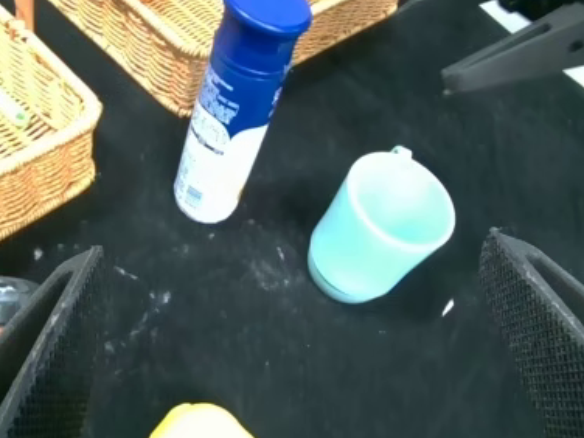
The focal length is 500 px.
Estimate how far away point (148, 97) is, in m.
0.44
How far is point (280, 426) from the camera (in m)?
0.33
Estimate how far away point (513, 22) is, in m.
0.70
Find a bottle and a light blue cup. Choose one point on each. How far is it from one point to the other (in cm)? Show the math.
Bottle: pixel (266, 19), depth ≈ 25.1 cm
Light blue cup: pixel (368, 258), depth ≈ 33.9 cm
Difference in the image plane ≈ 13.8 cm
Depth difference = 33.9 - 25.1 = 8.8 cm
Distance = sqrt(difference in the image plane^2 + depth difference^2) = sqrt(13.8^2 + 8.8^2) = 16.4 cm
